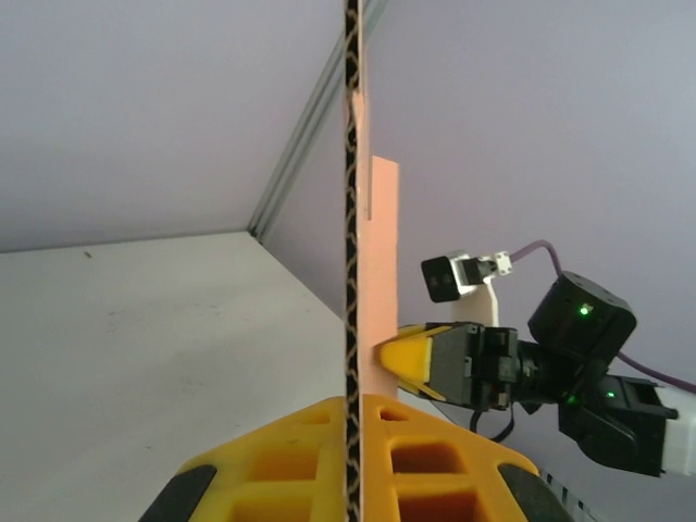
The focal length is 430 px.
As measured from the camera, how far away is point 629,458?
1.034 ft

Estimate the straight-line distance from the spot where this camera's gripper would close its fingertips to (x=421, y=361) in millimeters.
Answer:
199

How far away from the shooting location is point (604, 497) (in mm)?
669

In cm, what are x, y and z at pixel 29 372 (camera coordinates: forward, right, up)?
(42.8, -31.9, -11.3)

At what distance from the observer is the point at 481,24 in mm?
667

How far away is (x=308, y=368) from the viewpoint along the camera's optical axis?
65.3 cm

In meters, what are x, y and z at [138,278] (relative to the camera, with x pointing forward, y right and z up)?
(0.619, -0.300, -0.026)

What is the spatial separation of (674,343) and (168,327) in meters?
0.703

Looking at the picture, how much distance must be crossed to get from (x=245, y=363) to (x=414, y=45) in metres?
0.590

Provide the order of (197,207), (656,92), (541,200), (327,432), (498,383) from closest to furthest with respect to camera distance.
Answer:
1. (327,432)
2. (498,383)
3. (656,92)
4. (541,200)
5. (197,207)

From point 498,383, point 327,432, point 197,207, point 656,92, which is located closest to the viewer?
point 327,432

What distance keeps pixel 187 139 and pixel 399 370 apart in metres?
0.496

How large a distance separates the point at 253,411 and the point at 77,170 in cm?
36.9

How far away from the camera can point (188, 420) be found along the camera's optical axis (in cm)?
47.6

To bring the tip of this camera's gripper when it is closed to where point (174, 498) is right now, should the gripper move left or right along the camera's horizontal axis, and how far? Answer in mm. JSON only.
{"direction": "left", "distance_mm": 24}

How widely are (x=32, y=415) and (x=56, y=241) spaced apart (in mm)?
266

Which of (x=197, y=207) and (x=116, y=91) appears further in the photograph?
(x=197, y=207)

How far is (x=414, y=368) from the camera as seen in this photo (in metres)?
0.282

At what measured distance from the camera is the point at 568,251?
2.131 ft

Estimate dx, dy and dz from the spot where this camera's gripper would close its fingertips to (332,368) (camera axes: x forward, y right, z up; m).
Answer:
(0.590, -0.021, -0.137)

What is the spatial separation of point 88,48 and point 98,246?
29.9 cm

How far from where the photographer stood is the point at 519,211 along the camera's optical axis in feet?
2.226

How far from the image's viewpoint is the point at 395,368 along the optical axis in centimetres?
28.2

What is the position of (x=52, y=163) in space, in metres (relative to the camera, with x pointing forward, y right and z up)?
(0.491, -0.339, 0.113)

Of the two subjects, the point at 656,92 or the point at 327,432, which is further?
the point at 656,92

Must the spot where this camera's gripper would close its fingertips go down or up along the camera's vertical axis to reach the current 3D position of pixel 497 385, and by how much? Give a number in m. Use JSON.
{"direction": "down", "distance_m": 0.056}

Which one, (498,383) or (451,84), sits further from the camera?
(451,84)
